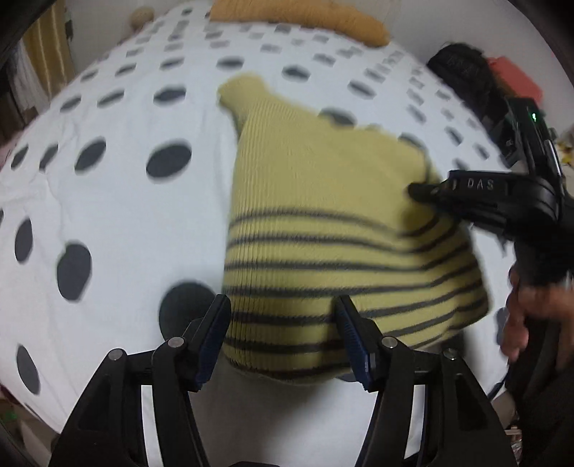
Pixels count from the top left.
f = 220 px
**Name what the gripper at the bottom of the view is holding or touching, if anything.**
Apparently touching the striped yellowish garment

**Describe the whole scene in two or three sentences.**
A yellowish garment with dark stripes lies on white bedding covered in dark spots. Two black gripper fingers reach in from the bottom edge, and a hand holds another black device at the right. An orange-brown item is visible at the far end of the bedding.

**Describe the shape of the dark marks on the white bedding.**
The dark marks are round to oval spots.

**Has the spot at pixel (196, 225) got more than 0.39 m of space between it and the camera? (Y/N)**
N

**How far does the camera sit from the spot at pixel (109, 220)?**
0.177 m.

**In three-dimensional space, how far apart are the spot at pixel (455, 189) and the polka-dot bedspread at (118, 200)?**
They're about 0.325 m apart.

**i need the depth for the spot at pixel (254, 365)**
0.115 m.

